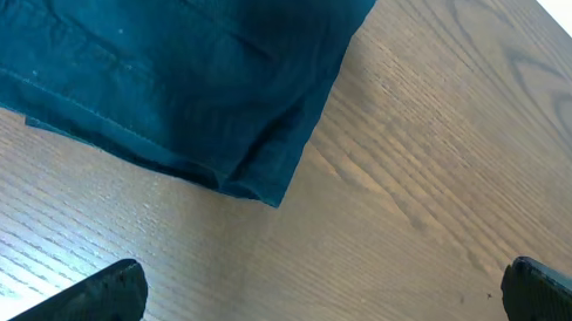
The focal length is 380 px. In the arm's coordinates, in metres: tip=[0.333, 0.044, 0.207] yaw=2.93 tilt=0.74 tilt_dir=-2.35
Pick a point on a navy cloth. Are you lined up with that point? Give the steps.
Navy cloth: pixel (157, 39)
Where the gripper would land if lowered vertically: (197, 225)
Offset right in the image ≈ -0.039 m
Offset up in the image ≈ 0.124 m
Image right, in the arm's axes = (cos(yaw), sin(yaw)) = (cos(2.93), sin(2.93)) = (-0.978, 0.210)
Image up, in the arm's axes = (-sin(yaw), cos(yaw)) = (-0.210, -0.978)
Move = offset right * image right + offset up * image up = -0.039 * (-0.978, 0.210) + 0.124 * (-0.210, -0.978) = (0.012, -0.129) m
Goal = tip + move = (0.333, 0.044) + (0.012, -0.129) = (0.345, -0.085) m
Distance to move = sqrt(0.012^2 + (-0.129)^2) = 0.130 m
Lined up (within 0.02 m)? 0.130 >= 0.02, so no
